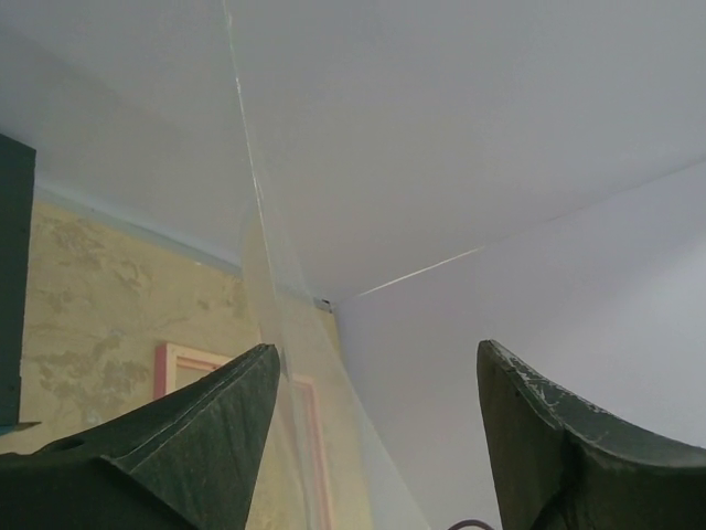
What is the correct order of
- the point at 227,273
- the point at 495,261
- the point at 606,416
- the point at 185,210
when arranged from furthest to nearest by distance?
the point at 495,261 → the point at 227,273 → the point at 185,210 → the point at 606,416

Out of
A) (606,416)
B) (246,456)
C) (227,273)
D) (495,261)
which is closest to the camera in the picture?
(606,416)

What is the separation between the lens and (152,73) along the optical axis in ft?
1.589

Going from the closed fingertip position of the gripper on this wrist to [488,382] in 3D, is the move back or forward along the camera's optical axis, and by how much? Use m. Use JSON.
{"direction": "back", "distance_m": 0.023}

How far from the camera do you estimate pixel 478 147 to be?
0.690 metres

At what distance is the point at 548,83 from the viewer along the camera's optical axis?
59.3 cm

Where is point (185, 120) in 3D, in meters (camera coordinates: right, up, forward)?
(-0.183, 0.159, 0.545)

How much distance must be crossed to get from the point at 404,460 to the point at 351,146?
2.123 feet

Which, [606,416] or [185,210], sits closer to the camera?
[606,416]

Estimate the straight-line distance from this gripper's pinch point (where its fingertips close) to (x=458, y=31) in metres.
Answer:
0.461

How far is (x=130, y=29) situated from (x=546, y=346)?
81.0 cm

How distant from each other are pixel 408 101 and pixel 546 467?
55.8 centimetres

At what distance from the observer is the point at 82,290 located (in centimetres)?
57.1

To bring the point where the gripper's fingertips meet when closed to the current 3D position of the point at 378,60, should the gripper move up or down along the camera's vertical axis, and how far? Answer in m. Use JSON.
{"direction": "up", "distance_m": 0.250}

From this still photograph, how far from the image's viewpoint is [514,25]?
50.4 cm

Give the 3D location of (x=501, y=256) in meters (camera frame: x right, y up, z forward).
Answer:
(0.314, 0.017, 0.977)

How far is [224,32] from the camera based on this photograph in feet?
1.503

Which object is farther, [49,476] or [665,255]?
[665,255]

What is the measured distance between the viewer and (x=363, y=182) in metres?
0.717

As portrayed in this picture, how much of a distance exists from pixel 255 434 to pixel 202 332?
0.622m

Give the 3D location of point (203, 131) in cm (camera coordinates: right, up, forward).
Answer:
(-17.0, 15.3, 56.6)

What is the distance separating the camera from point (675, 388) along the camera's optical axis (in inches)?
29.86

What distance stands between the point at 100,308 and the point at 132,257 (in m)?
0.091

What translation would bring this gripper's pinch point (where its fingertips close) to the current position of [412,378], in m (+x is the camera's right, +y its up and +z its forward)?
(0.118, -0.213, 0.847)

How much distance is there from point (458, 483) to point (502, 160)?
60.7cm

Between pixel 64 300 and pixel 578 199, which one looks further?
pixel 578 199

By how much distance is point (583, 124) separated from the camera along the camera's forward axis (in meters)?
0.685
